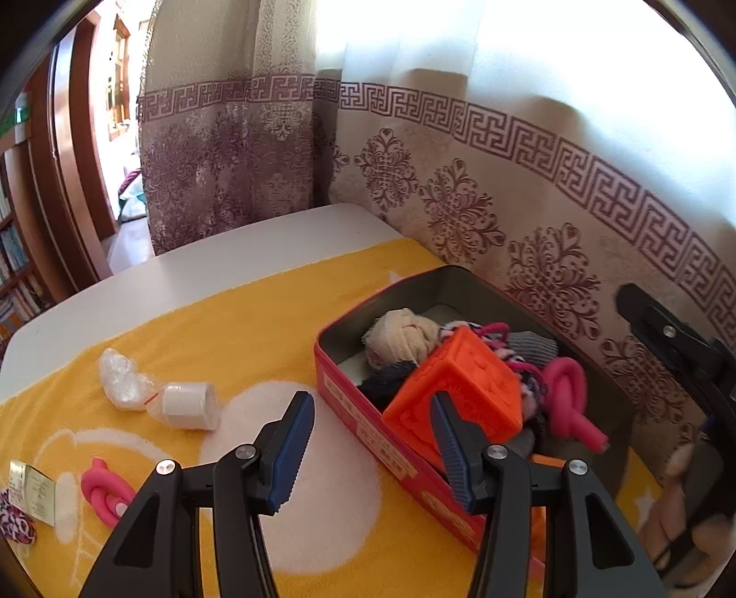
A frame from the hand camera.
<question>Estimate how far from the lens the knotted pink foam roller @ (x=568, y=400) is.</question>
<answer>161 mm</answer>
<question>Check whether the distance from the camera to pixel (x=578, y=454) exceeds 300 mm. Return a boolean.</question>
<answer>false</answer>
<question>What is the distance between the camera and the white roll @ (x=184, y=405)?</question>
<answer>165 mm</answer>
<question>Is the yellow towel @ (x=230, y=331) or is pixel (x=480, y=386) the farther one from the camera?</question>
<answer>the yellow towel @ (x=230, y=331)</answer>
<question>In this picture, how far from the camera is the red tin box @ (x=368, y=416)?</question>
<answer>163 mm</answer>
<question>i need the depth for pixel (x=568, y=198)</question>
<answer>186 mm</answer>
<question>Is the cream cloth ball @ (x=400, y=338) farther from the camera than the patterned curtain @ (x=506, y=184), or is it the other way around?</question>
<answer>the patterned curtain</answer>
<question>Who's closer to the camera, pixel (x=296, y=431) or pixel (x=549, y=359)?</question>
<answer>pixel (x=296, y=431)</answer>
